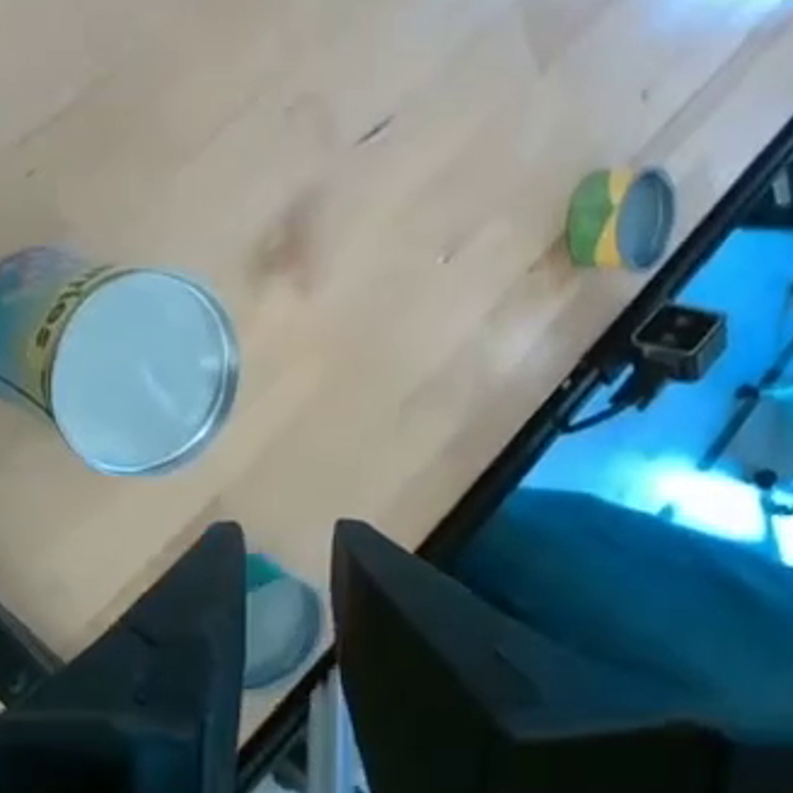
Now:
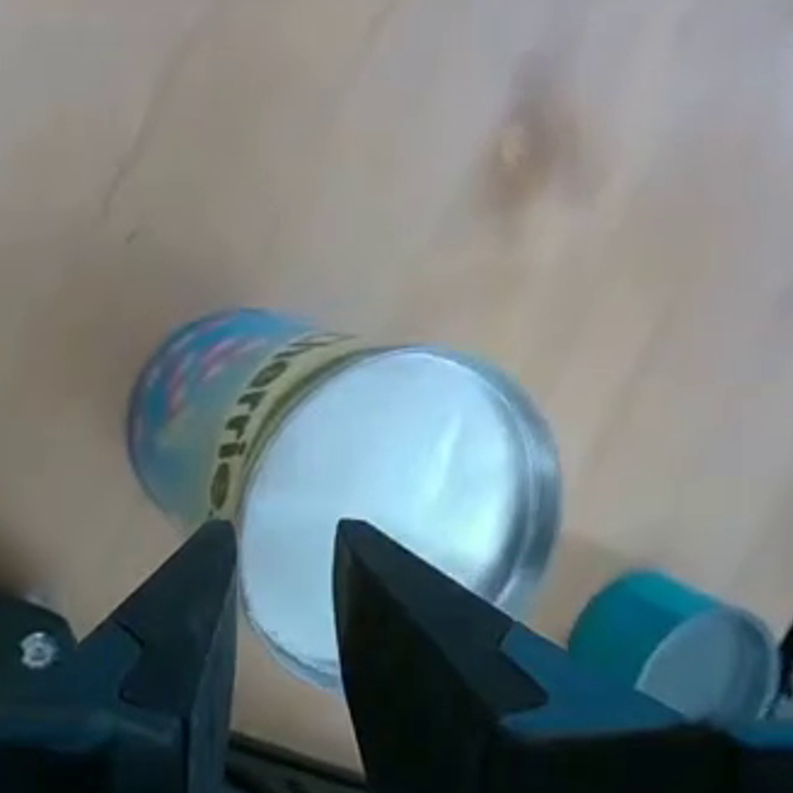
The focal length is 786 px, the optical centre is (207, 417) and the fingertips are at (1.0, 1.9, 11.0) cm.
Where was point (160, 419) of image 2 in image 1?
[8, 287]
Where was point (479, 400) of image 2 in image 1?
[200, 314]
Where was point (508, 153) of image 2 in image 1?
[272, 243]
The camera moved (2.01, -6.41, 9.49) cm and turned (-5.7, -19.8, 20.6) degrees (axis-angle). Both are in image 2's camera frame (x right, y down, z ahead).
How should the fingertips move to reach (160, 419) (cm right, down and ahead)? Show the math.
Same point in image 1: (8, 287)
Lens distortion: small
With the camera's turn undone = (8, 287) rotated by (5.7, 19.8, -20.6) degrees = (231, 242)
Disparity in y = 242 - 419 = -177 px
Pixels from centre = 242 - 417 = -175 px
Depth = (focal length × move down - pixels from centre × move ahead) / disparity = (786 × (-6.41) - (-175) × 9.49) / (-177) = (-5038.26 - (-1660.75)) / (-177) = -3377.51 / (-177) = 19.1 cm
Right of the camera = (x - centre x) × depth / focal length = (160 - 207) × 19.1 / 786 = -1.1 cm
Down from the camera = (y - centre y) × depth / focal length = (419 - 417) × 19.1 / 786 = 0.0 cm
Offset = (right, down, depth) - fingertips = (-1.1, 0.0, 19.1) - (1.0, 1.9, 11.0) = (-2.1, -1.9, 8.1) cm
Between the fingers? no
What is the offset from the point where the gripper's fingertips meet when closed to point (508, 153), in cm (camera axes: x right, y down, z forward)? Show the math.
Same point in image 1: (272, 243)
Lens distortion: small
With the camera's turn undone = (272, 243) rotated by (5.7, 19.8, -20.6) degrees = (474, 77)
Disparity in y = 77 - 153 = -76 px
Pixels from centre = 77 - 417 = -340 px
Depth = (focal length × move down - pixels from centre × move ahead) / disparity = (786 × (-6.41) - (-340) × 9.49) / (-76) = (-5038.26 - (-3226.6)) / (-76) = -1811.66 / (-76) = 23.8 cm
Right of the camera = (x - centre x) × depth / focal length = (508 - 207) × 23.8 / 786 = 9.1 cm
Down from the camera = (y - centre y) × depth / focal length = (153 - 417) × 23.8 / 786 = -8.0 cm
Offset = (right, down, depth) - fingertips = (9.1, -8.0, 23.8) - (1.0, 1.9, 11.0) = (8.1, -9.9, 12.8) cm
Between the fingers? no
